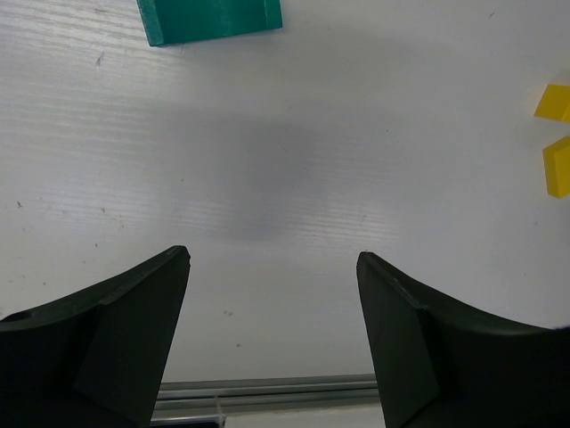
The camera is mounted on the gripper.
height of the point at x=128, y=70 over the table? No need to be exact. Its height is 0.00 m.
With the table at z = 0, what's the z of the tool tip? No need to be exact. The drop is 0.12 m.
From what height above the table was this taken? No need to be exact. It's 0.24 m up.
